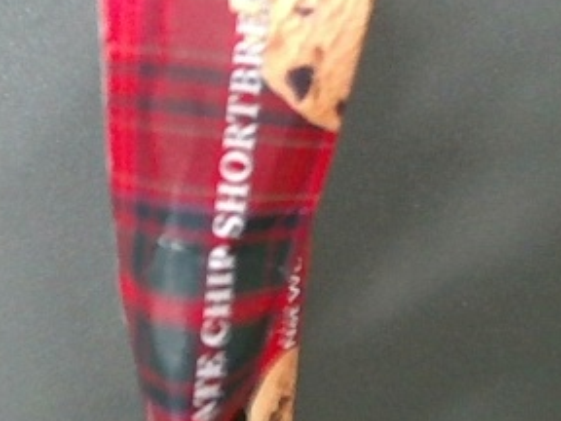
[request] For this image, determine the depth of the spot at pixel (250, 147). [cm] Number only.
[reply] 10.9
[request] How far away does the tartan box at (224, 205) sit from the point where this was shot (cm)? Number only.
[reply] 11.0
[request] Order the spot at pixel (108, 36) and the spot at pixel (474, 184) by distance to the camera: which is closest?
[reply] spot at pixel (108, 36)
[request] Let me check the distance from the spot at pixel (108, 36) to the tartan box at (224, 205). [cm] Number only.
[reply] 3.2
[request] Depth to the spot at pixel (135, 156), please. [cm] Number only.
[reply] 11.3
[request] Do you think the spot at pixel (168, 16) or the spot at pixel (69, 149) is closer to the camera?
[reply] spot at pixel (168, 16)
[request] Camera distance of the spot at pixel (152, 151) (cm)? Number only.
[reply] 11.1
